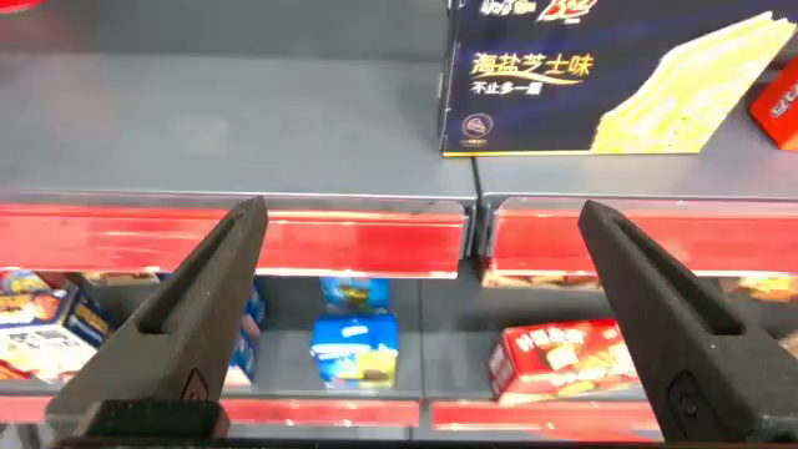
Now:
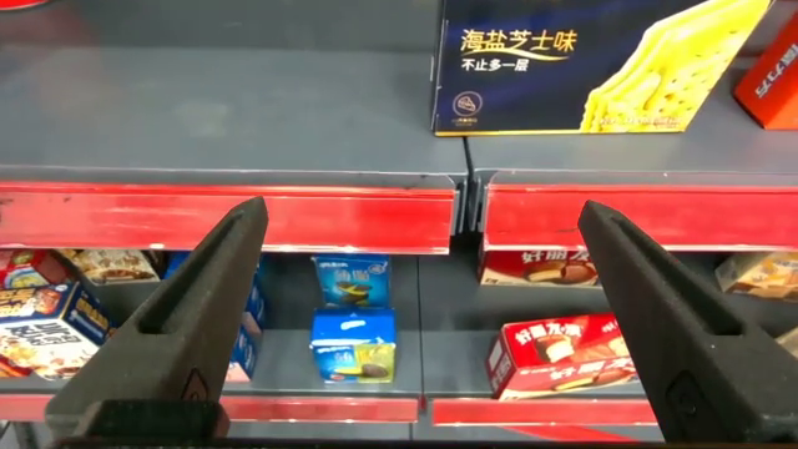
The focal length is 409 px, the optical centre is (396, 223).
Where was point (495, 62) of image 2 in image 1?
[507, 86]
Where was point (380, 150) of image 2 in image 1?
[387, 171]
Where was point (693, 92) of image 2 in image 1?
[710, 115]
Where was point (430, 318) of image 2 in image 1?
[431, 320]
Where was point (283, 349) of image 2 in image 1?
[284, 352]
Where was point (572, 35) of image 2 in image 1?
[589, 59]
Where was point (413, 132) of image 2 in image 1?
[419, 152]
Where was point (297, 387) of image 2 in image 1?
[298, 389]
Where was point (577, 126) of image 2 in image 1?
[589, 147]
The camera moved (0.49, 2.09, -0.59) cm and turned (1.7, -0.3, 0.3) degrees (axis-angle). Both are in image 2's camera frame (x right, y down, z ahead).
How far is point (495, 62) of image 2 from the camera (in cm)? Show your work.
Same point in image 1: (507, 86)
Lens distortion: small
Without the rotation = (507, 86) rotated by (-1.7, 0.3, -0.3) degrees = (508, 99)
Shift in y = 99 − 62 = 37 px
Pixels from centre = 99 − 223 = -124 px
Depth = (focal length × move down − pixels from centre × move ahead) / shift = (409 × 2.09 − (-124) × (-0.59)) / 37 = (854.81 − 73.16) / 37 = 781.65 / 37 = 21.1 cm
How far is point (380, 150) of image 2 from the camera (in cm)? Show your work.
Same point in image 1: (387, 171)
Lens distortion: small
Without the rotation = (387, 171) rotated by (-1.7, 0.3, -0.3) degrees = (389, 183)
Shift in y = 183 − 150 = 33 px
Pixels from centre = 183 − 223 = -40 px
Depth = (focal length × move down − pixels from centre × move ahead) / shift = (409 × 2.09 − (-40) × (-0.59)) / 33 = (854.81 − 23.6) / 33 = 831.21 / 33 = 25.2 cm
